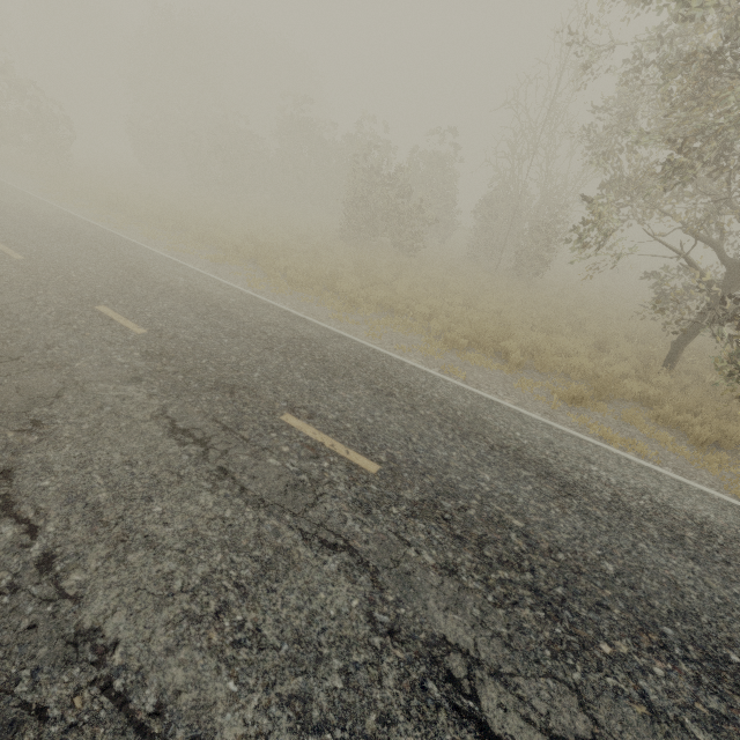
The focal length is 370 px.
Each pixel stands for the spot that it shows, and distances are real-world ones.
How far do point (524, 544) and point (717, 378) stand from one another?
10903 millimetres

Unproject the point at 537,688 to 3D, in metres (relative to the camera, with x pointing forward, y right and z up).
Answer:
(2.97, 1.34, -2.56)

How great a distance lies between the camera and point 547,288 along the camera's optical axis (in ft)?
64.5

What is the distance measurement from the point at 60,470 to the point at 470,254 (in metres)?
22.2

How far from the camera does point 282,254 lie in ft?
48.3

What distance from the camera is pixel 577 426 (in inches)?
295

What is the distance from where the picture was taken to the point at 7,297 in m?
7.00

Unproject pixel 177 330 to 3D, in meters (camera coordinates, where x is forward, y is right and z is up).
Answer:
(7.16, -3.73, 0.77)

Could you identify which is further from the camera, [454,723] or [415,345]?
[415,345]

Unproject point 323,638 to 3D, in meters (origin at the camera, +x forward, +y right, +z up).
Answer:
(3.01, -0.38, -2.19)

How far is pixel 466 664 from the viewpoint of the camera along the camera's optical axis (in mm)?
3027

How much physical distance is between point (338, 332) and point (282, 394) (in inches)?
132

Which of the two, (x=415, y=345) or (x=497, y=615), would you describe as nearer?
(x=497, y=615)

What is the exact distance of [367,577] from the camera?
351cm

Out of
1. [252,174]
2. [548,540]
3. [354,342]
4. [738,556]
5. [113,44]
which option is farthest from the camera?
[113,44]

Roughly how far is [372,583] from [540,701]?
155 cm

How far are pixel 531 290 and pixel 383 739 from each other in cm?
1866

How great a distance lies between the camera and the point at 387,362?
312 inches

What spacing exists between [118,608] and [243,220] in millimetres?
20036

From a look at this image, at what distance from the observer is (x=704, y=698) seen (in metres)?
3.13

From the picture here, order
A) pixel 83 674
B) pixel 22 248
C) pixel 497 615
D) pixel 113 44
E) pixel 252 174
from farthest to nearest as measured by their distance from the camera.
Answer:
pixel 113 44
pixel 252 174
pixel 22 248
pixel 497 615
pixel 83 674

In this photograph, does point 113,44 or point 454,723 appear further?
point 113,44

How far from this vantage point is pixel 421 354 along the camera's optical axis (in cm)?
916
